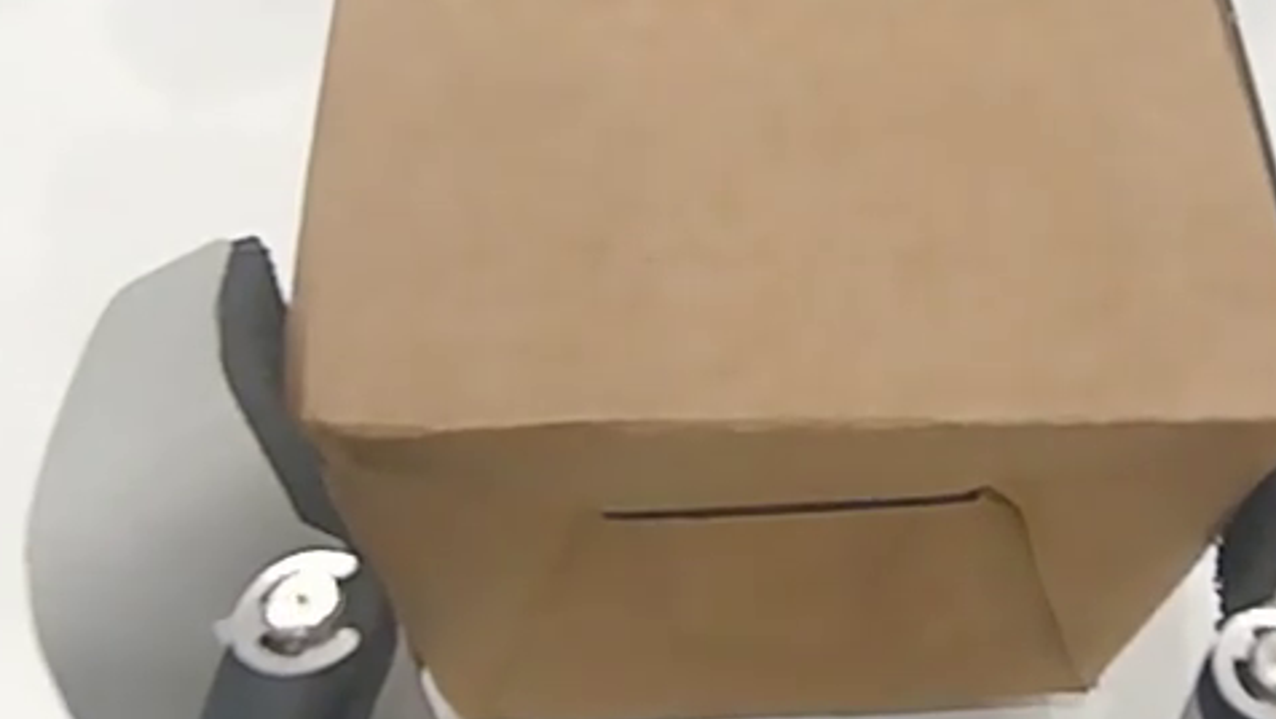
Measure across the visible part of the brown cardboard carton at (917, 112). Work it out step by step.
Real size ~ 8.1 cm
Edge pixels: (320, 112), (1253, 112)
Size in pixels = 1253 - 320 = 933 px
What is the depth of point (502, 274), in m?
0.099
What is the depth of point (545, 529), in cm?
10.7
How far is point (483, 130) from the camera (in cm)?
10.8
